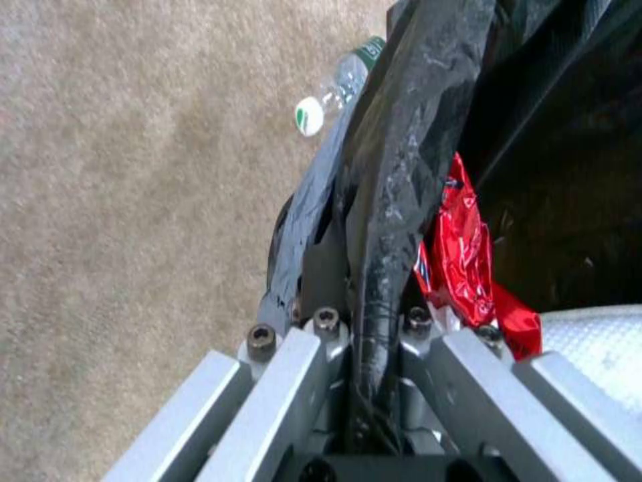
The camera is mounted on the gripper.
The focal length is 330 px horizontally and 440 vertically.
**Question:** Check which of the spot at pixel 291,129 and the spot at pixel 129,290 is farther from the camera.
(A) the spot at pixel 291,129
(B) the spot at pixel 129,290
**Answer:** A

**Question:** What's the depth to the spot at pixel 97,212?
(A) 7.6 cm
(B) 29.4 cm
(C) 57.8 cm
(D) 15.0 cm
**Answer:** B

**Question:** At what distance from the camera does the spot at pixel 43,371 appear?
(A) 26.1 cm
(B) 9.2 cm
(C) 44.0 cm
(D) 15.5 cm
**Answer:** A

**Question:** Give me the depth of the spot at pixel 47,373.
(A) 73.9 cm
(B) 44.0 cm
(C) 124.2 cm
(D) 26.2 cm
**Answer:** D

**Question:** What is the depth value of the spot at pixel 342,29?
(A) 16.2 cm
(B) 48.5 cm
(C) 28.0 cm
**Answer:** B

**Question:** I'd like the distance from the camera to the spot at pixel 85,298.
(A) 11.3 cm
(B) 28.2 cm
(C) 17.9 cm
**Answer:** B

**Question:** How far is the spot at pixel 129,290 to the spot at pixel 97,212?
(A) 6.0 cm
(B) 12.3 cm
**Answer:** A

